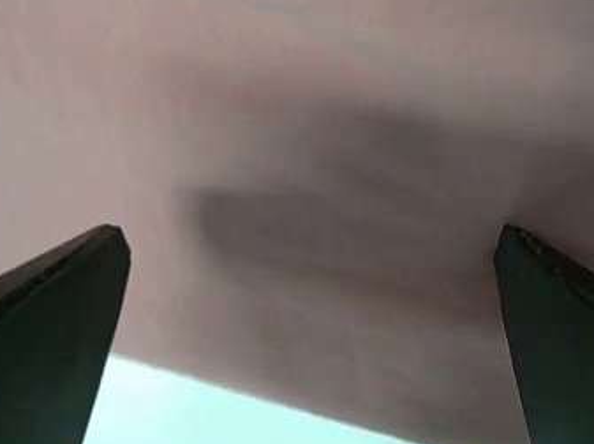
Operator: Quick one: depth of the surface at (316, 196)?
Robot: 0.159 m
Operator: Checking: how far is the surface at (529, 87) from my camera right now?
Robot: 0.126 m
Operator: What is the depth value of the surface at (459, 184)?
Robot: 0.143 m
